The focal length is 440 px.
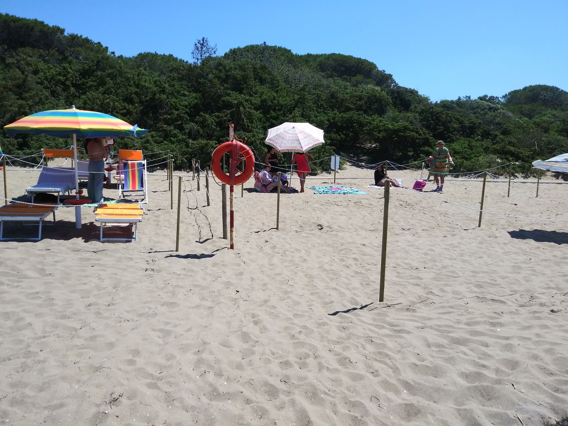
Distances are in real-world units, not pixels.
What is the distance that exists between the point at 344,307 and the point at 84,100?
18.3m

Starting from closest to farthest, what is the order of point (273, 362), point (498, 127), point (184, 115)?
point (273, 362) → point (184, 115) → point (498, 127)

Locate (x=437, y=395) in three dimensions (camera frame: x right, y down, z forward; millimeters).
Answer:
(1061, 1257, 3002)

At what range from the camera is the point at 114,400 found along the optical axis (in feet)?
9.46

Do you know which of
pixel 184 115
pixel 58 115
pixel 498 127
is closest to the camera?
pixel 58 115

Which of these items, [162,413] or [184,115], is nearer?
[162,413]

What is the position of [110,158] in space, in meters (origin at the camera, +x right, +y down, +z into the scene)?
(-5.75, -1.82, 14.47)

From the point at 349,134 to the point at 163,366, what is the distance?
18.4 m

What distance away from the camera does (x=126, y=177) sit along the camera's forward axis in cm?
1001

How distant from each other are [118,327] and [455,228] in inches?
255

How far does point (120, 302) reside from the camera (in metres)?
4.40

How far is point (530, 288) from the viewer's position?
5094 mm

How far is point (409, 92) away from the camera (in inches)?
1138

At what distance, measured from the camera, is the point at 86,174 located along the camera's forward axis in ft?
32.2

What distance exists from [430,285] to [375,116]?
17935mm

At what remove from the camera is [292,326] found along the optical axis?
4.04m

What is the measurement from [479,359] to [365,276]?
2.24 metres

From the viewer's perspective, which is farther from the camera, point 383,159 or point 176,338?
point 383,159

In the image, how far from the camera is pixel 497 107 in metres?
29.7

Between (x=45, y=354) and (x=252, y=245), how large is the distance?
363 cm

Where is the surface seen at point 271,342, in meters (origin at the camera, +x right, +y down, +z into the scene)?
(-0.11, 1.11, 3.72)

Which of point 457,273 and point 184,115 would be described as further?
point 184,115

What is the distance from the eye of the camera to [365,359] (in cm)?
347
